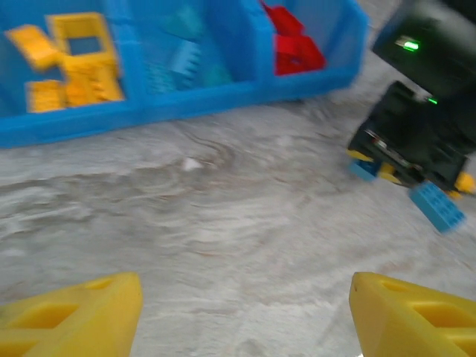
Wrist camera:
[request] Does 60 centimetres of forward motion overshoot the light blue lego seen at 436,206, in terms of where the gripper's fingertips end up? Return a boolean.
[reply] true
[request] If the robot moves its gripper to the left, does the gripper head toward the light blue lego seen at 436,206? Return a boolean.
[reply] false
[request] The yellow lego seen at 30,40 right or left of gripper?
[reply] left
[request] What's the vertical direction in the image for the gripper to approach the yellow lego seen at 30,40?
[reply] up
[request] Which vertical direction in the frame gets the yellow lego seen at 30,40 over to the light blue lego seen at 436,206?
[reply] down
